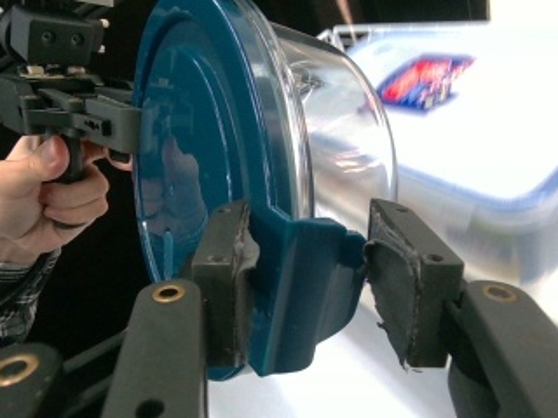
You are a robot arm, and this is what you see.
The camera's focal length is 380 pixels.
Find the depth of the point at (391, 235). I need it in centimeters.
8.3 cm
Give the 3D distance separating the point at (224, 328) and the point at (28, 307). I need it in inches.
14.2 in
